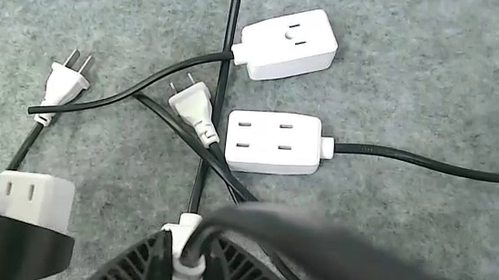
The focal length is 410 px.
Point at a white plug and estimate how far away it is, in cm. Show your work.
Position in the image: (285, 46)
Endpoints: (234, 57), (334, 36)
Size in the image = √((334 − 234)² + (57 − 36)²) = 102 px
Actual size ≈ 5.6 cm
Depth = focal length × actual size / size in the image = 410 × 5.6 / 102 = 22.5 cm
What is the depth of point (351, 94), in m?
0.239
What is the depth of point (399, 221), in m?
0.213
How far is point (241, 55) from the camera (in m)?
0.236
